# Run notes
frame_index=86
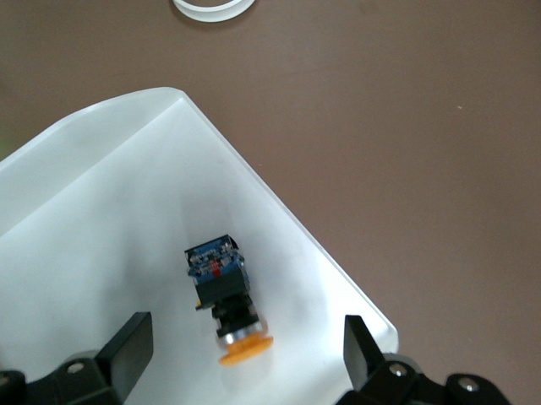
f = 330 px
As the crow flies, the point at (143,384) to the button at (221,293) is 9.9 centimetres.
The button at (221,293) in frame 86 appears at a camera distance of 22.0 centimetres.
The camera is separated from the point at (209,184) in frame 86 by 26.6 centimetres.
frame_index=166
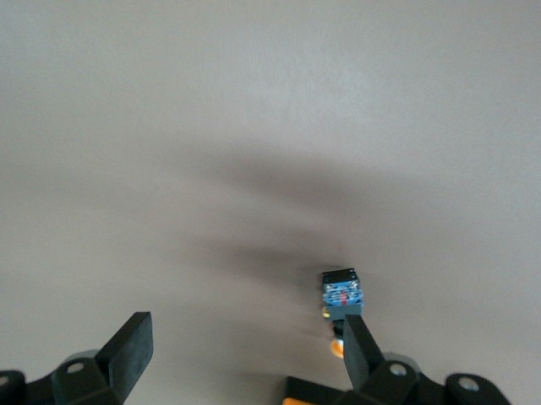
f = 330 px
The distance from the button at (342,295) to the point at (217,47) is 25.5 centimetres.
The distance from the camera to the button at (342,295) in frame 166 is 30.6 centimetres.
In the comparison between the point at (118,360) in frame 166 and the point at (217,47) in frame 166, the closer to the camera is the point at (118,360) in frame 166.
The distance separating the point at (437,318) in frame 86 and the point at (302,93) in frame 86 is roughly 35.4 centimetres.
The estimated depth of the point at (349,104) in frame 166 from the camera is 29.1 centimetres.
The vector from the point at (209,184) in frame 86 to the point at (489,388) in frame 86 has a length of 21.8 centimetres.
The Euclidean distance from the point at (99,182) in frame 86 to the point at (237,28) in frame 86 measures 35.6 centimetres.
